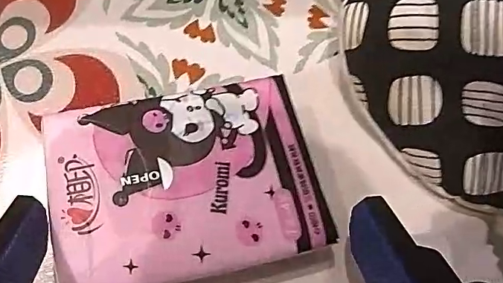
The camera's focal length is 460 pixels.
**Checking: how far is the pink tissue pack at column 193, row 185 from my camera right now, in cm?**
Approximately 11.0 cm.

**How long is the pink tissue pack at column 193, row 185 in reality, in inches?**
Approximately 2.7 in.

